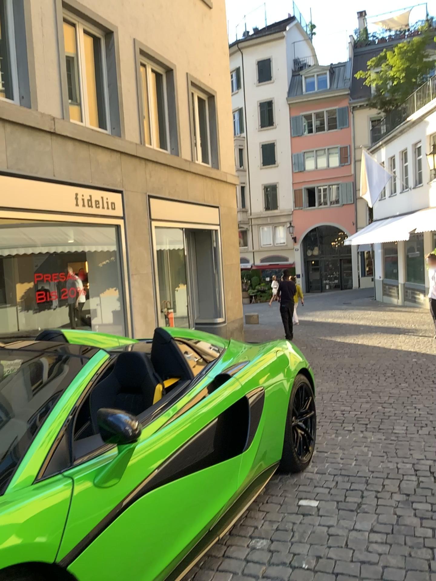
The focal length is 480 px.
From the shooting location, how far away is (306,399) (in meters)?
3.75

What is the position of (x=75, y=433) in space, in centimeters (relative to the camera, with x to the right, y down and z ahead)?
(-53, 56, 182)

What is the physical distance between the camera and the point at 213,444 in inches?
92.6

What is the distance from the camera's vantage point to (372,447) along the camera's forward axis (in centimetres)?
381

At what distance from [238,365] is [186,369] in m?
0.38

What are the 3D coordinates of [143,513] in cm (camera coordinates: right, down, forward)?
(-28, 86, 181)

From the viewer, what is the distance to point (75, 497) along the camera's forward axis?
153 cm

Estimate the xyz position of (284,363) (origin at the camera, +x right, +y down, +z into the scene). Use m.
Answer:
(0.45, 0.53, 3.25)

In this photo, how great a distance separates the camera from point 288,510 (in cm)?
283

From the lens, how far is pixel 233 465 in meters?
2.51

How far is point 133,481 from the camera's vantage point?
5.79 ft

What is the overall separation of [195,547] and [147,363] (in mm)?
1000

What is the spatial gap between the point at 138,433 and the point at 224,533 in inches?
40.1

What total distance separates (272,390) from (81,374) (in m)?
1.36

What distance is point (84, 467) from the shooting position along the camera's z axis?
160 centimetres

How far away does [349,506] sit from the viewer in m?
2.83
